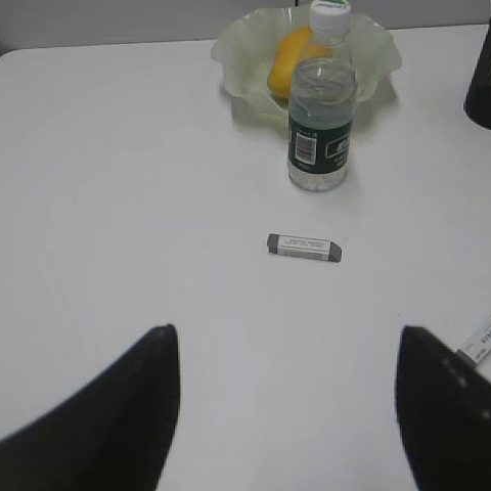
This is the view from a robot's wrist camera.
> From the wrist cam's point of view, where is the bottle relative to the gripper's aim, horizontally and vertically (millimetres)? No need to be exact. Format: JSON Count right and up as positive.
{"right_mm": 35, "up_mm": 35}
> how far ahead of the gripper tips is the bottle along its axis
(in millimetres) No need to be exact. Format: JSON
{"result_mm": 327}
